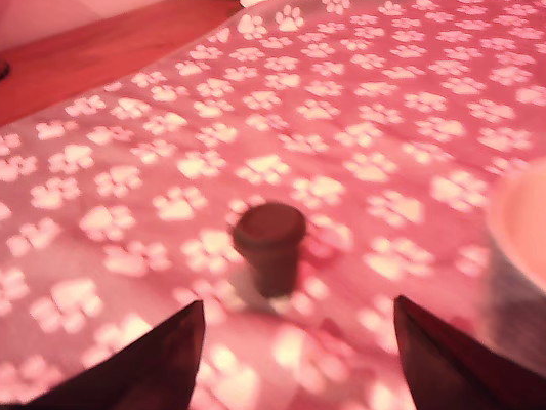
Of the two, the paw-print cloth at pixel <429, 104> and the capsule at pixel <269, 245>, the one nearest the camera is the capsule.
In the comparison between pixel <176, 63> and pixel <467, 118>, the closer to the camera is pixel <467, 118>.
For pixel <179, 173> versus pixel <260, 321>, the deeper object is pixel <179, 173>.
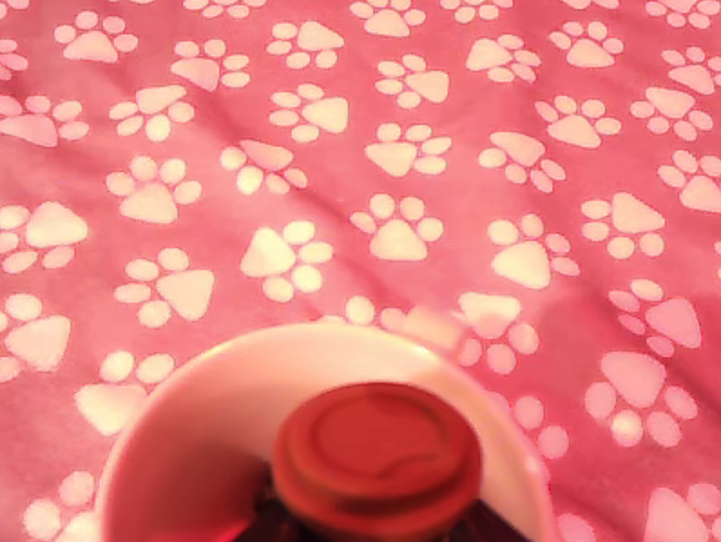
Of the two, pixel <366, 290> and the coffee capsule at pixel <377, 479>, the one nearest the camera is the coffee capsule at pixel <377, 479>.
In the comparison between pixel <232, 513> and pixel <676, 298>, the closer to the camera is pixel <232, 513>.
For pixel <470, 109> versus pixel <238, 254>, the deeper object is pixel <470, 109>.
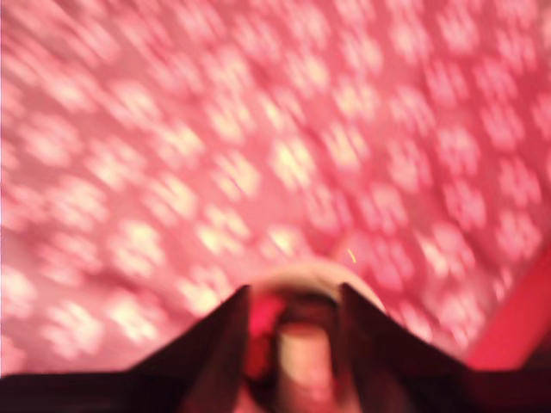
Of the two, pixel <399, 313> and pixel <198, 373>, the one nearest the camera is pixel <198, 373>.
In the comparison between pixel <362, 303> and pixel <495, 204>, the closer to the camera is pixel <362, 303>.
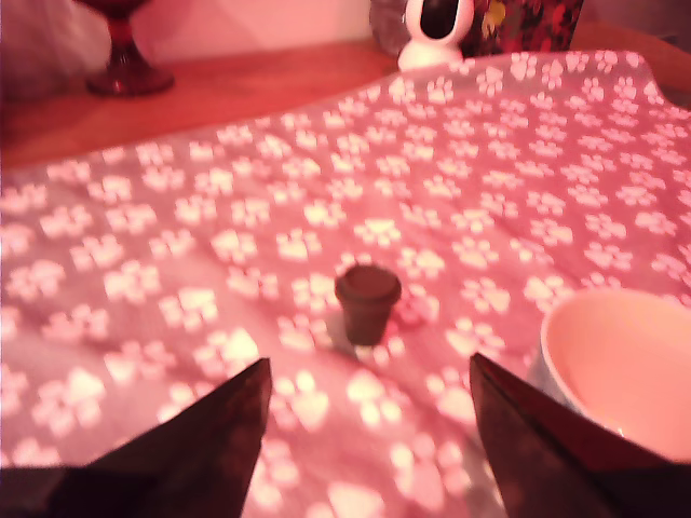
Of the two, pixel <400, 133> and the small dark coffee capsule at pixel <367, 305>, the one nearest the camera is the small dark coffee capsule at pixel <367, 305>.
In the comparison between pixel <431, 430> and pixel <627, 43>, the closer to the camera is pixel <431, 430>.
